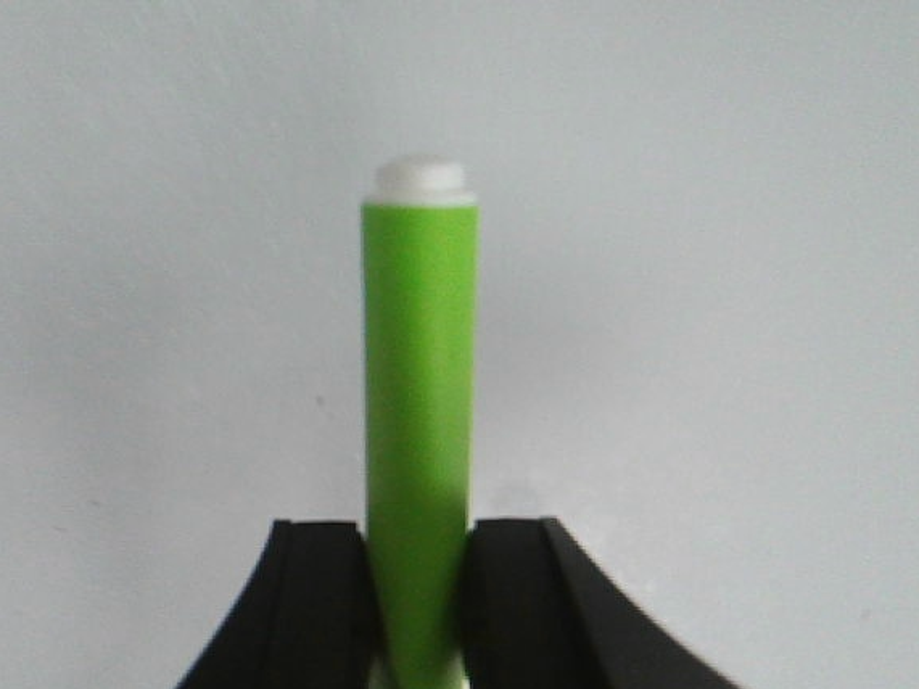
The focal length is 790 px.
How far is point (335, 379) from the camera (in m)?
0.189
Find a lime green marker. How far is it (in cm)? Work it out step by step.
Position in the image: (419, 437)
Edge pixels: (366, 466), (470, 466)
Size in the image = 470 - 366 = 104 px
Physical size ~ 1.3 cm
Distance = focal length * physical size / size in the image = 790 * 1.3 / 104 = 9.9 cm
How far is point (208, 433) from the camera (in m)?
0.189
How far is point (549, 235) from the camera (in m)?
0.187
